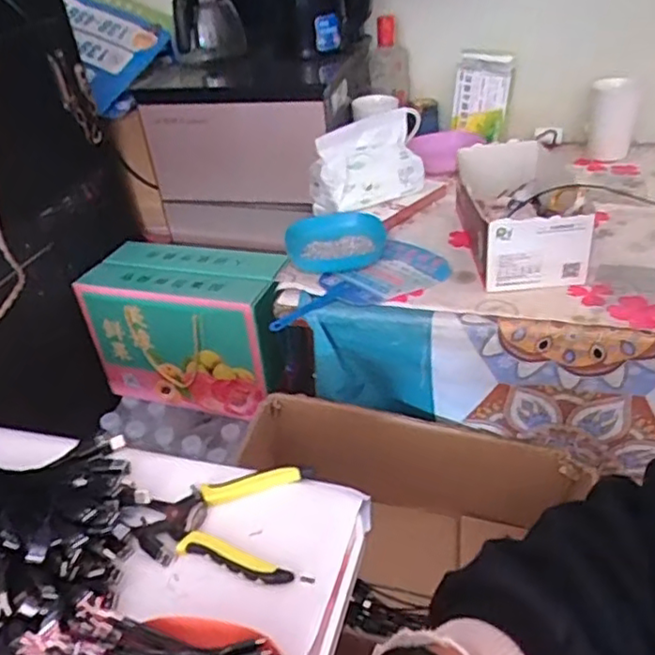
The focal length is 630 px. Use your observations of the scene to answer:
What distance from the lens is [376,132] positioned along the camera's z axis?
0.917 meters

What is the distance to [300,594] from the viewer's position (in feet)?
1.608

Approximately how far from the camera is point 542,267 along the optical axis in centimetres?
75.8

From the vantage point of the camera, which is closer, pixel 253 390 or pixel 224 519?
pixel 224 519

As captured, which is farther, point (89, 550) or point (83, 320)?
point (83, 320)

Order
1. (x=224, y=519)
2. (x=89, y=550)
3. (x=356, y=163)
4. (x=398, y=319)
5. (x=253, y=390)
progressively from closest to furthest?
(x=89, y=550) < (x=224, y=519) < (x=398, y=319) < (x=356, y=163) < (x=253, y=390)

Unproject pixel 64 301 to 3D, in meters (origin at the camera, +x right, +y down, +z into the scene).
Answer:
(-0.420, -0.041, 1.012)

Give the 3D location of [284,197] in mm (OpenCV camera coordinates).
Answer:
(-70, -212, 1033)

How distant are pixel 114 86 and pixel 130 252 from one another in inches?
11.22

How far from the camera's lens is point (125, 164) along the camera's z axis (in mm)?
1068

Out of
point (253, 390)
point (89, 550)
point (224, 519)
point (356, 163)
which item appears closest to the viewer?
point (89, 550)

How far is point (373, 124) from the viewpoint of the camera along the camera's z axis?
2.983ft

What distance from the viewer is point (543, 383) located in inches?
29.44

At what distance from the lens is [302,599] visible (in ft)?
1.600

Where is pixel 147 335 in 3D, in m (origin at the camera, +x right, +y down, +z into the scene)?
(-0.293, 0.013, 1.036)

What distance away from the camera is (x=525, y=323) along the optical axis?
71.6 centimetres

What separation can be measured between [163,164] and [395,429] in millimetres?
593

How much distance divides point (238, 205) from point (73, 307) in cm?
31.7

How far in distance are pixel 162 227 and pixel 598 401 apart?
0.776 m

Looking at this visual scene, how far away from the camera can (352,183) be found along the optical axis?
926mm

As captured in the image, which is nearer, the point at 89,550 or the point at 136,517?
the point at 89,550

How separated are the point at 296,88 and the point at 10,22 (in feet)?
1.317

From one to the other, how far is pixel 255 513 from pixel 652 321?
47.3cm
